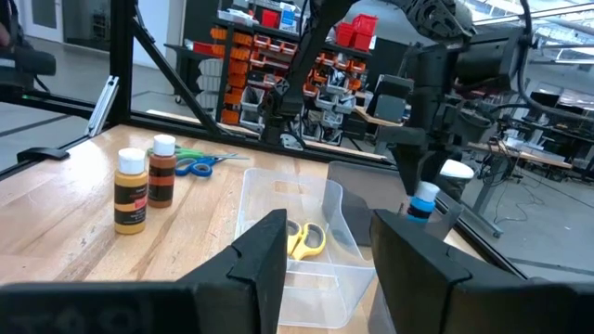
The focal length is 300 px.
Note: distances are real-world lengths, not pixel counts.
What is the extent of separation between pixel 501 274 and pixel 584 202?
5662 mm

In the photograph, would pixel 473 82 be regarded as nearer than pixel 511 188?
Yes

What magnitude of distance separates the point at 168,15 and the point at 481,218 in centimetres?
479.7

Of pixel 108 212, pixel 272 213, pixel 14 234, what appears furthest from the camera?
pixel 108 212

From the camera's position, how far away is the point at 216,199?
47.8 centimetres

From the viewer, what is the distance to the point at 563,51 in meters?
4.189

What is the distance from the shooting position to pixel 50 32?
4.387m

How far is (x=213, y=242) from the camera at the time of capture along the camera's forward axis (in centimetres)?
37.4

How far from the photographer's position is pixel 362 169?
0.532 meters

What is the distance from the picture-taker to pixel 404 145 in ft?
1.363

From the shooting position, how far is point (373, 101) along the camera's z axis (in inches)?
92.60

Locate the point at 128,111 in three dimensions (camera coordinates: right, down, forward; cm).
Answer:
(-40.1, -13.2, 69.8)

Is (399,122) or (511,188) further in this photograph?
(511,188)

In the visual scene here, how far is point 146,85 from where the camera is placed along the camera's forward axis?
3.736m

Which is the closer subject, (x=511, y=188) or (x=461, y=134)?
(x=461, y=134)

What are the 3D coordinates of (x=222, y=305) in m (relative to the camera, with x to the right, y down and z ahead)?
(-0.011, 0.020, 0.043)

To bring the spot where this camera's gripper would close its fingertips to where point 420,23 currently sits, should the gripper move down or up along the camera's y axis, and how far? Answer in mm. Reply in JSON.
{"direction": "up", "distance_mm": 217}

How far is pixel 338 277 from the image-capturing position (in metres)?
0.261

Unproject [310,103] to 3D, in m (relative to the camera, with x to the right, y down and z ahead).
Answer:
(0.088, -0.504, 2.343)

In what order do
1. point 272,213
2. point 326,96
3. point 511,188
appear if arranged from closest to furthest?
point 272,213, point 326,96, point 511,188

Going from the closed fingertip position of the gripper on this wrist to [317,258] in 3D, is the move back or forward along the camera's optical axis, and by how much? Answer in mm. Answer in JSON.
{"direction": "forward", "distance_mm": 280}

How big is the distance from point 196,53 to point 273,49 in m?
2.101

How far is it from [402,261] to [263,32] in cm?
246.1

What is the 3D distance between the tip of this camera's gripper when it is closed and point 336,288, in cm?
18.4

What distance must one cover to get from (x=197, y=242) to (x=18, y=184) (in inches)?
10.31

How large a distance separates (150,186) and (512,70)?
1.596 ft

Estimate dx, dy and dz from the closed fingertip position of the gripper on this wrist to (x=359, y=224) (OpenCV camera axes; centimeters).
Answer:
(7.6, 6.4, 31.9)
